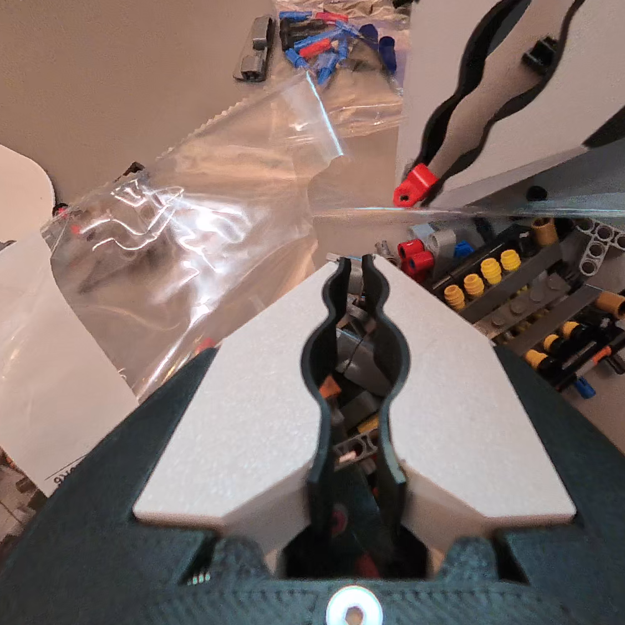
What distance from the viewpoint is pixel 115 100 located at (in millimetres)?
226

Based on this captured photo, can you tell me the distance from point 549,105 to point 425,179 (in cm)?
4.3

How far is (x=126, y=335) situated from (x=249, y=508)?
0.13m

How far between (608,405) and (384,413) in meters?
0.13

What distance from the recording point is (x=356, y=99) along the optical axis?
20.5 centimetres

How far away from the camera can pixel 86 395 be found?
0.16 m

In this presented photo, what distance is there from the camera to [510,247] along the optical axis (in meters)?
0.15

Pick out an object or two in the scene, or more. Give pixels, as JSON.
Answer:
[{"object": "clear plastic bag", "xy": [194, 230]}]

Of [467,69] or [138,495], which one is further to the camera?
[467,69]

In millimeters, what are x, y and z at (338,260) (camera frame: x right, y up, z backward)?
(9, 15, -131)

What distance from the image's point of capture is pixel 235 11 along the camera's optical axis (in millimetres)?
227

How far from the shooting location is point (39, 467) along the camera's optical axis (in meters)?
0.16

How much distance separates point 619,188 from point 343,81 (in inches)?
5.20

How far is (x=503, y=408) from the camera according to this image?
77 millimetres

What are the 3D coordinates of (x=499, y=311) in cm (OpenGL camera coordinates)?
(6.6, 0.0, -14.9)

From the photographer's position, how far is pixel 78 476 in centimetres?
7.3
